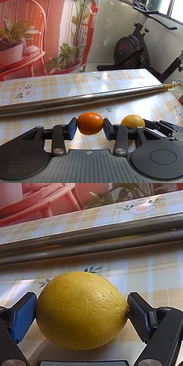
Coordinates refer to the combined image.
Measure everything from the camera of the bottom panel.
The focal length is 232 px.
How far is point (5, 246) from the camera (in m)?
0.29
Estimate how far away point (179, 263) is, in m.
0.20
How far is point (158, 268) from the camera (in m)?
0.21
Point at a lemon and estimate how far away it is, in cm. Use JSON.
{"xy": [82, 310], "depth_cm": 12.0}
